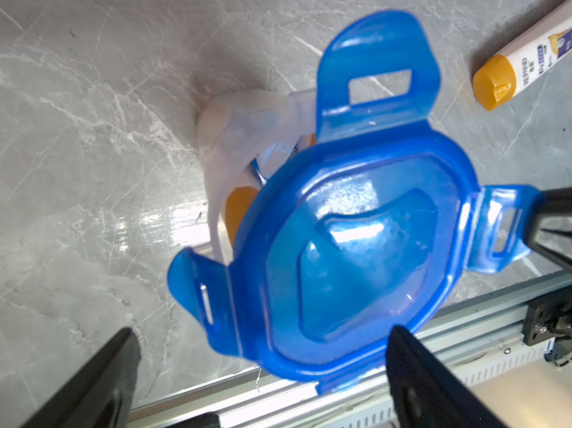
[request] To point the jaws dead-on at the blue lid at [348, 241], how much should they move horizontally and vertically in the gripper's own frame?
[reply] Go 0.9 in right and 1.3 in up.
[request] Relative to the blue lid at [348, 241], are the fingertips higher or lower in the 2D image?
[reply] The fingertips are lower in the 2D image.
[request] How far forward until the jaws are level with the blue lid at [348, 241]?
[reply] 0.2 in along the approach axis.
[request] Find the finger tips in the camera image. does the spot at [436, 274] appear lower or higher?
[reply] In the camera image, the spot at [436, 274] appears higher than the finger tips.
